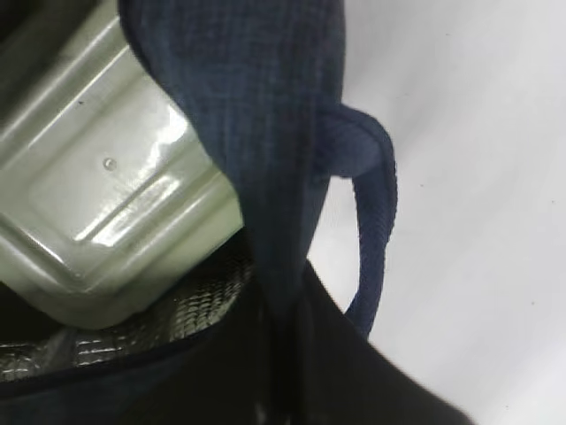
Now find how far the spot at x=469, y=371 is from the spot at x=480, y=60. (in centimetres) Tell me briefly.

Measured in 3D, the distance from the spot at x=480, y=60 to the spot at x=469, y=371 is 22.3 cm.

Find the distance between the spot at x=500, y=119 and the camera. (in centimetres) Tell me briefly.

Seen from the camera, the spot at x=500, y=119 lies at a depth of 29.1 cm.

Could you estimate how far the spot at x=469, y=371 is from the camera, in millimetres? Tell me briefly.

The depth of the spot at x=469, y=371 is 326 mm.

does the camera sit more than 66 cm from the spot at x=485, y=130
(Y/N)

N

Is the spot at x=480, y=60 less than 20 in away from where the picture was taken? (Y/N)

Y

